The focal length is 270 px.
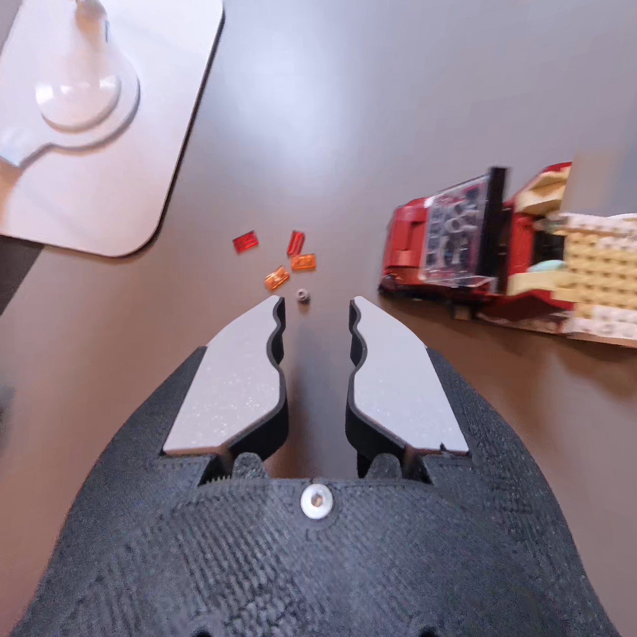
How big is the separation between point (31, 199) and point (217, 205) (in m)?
0.137

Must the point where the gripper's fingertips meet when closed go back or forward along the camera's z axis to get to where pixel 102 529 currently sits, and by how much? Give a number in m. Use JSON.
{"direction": "back", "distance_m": 0.095}

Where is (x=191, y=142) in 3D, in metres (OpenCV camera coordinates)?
(-0.093, -0.129, 0.196)

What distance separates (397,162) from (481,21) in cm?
12.3

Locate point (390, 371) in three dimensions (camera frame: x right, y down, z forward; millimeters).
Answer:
(23, 17, 84)

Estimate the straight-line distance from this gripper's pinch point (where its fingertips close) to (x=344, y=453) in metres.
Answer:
0.093

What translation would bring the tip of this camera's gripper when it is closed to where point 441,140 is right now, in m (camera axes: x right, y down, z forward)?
(0.084, -0.112, 0.038)

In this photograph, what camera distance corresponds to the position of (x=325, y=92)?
19.3 centimetres

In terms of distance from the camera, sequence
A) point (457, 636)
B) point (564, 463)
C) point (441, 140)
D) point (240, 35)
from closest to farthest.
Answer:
point (457, 636), point (564, 463), point (441, 140), point (240, 35)

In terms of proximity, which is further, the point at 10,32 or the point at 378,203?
the point at 10,32

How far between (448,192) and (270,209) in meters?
0.112

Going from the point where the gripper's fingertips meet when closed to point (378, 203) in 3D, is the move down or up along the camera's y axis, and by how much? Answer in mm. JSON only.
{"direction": "up", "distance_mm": 68}

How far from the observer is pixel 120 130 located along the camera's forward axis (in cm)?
19.6

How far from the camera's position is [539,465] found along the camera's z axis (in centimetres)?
15.0

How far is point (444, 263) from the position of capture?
0.130 m

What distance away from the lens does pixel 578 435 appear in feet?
0.499

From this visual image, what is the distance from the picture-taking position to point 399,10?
19.7 centimetres

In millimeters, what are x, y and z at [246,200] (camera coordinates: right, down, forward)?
(-51, -83, 187)

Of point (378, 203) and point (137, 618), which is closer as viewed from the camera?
point (137, 618)

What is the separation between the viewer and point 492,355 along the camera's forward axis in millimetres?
162

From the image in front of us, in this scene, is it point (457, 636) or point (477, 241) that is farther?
point (477, 241)

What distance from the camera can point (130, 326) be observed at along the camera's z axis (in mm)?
181

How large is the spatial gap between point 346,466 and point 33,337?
0.227 metres

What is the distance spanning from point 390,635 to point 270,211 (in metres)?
0.194

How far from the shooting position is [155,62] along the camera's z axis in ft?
0.663

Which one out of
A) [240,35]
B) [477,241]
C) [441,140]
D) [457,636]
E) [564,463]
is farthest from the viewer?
[240,35]

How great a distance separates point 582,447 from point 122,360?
28.5 cm
